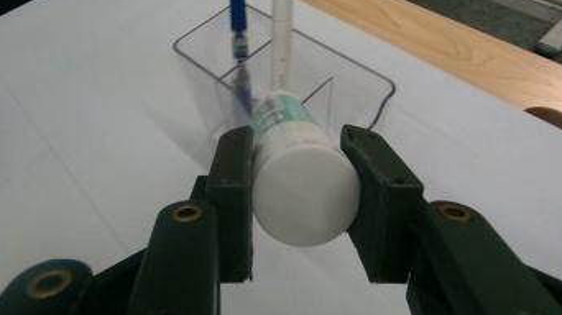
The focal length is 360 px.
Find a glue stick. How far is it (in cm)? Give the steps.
Position in the image: (306, 187)
Edges: (255, 166), (353, 170)
Apparent size = √((353 − 255)² + (170 − 166)²) = 98 px
True size ≈ 2.3 cm
Distance from the camera = focal length × true size ÷ apparent size = 360 × 2.3 ÷ 98 = 8.4 cm
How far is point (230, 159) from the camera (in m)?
0.085
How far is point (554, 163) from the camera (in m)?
0.266
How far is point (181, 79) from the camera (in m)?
0.353
